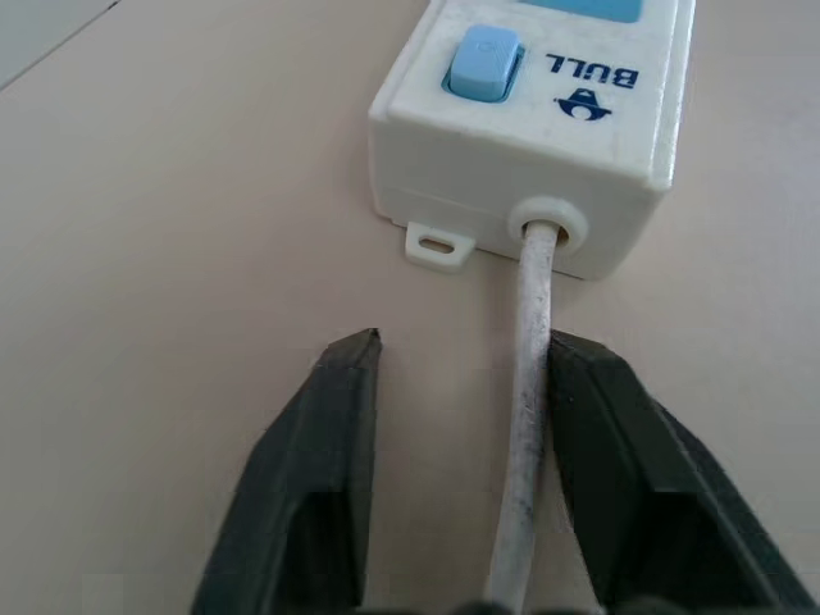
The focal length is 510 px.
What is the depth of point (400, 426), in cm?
10.1
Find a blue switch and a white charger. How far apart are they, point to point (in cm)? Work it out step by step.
Blue switch: pixel (484, 63), depth ≈ 10.0 cm
White charger: pixel (522, 112), depth ≈ 9.9 cm
Offset across the image ≈ 1.2 cm
Depth offset = 10.0 − 9.9 = 0.1 cm
Straight-line distance = √(offset across the image² + depth offset²) = √(1.2² + 0.1²) = 1.2 cm
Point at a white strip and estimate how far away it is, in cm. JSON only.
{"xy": [514, 547], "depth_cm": 8.1}
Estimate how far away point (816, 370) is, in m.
0.11
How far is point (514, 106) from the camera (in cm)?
10.0
